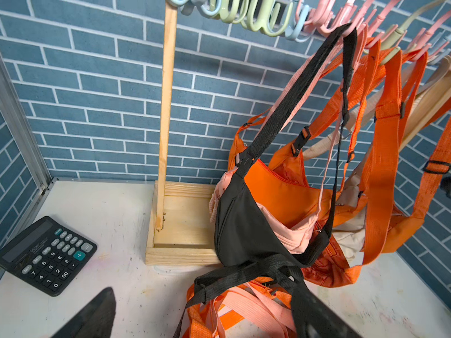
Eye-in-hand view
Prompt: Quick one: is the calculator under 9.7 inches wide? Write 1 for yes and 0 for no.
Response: 1

